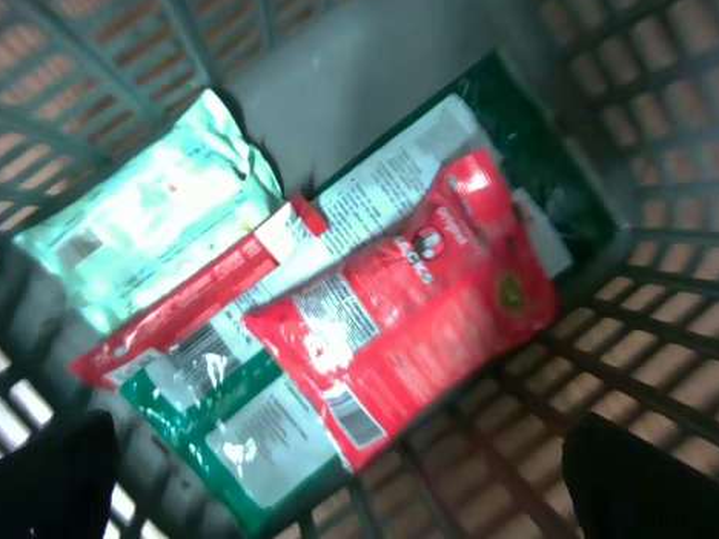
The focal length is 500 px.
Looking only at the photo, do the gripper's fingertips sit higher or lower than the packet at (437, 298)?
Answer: lower
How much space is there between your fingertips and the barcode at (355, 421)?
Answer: about 0.184 m
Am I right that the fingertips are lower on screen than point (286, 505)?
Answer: no
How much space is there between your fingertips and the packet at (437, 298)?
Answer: about 0.180 m
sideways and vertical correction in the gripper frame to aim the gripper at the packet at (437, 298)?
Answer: 0.054 m to the right; 0.062 m down
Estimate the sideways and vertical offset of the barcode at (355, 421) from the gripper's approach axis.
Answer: 0.011 m to the right; 0.125 m down
